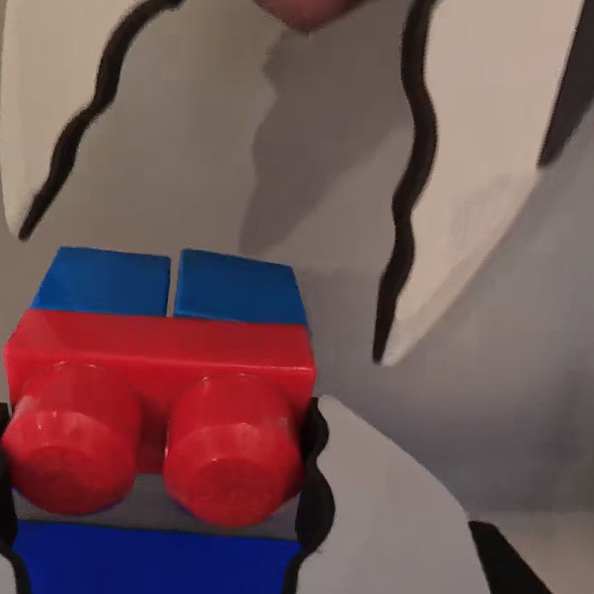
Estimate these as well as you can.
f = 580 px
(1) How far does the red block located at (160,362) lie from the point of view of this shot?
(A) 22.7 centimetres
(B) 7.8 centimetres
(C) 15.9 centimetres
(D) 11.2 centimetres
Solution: (D)
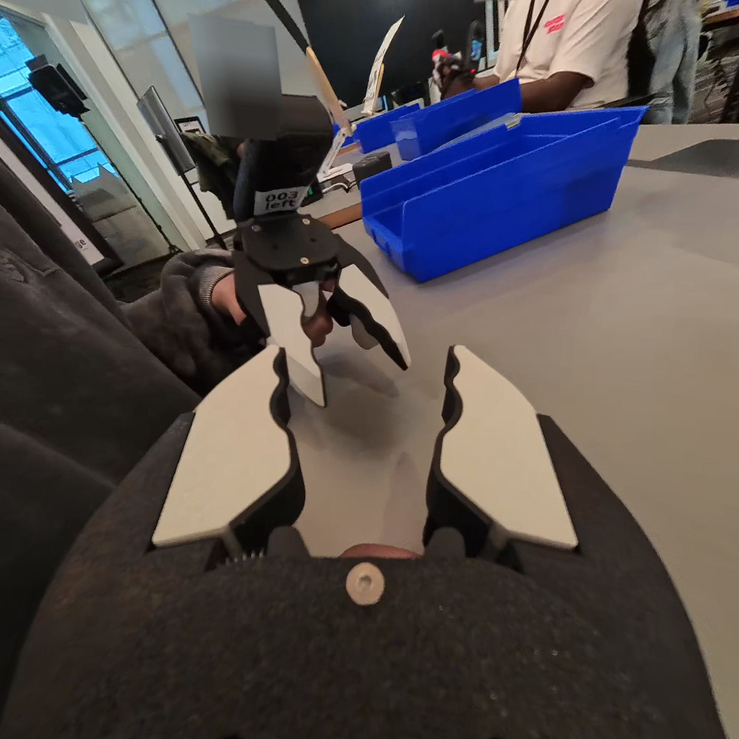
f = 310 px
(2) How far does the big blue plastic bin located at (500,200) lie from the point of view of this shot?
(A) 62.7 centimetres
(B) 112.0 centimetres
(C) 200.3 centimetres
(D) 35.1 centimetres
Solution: (D)
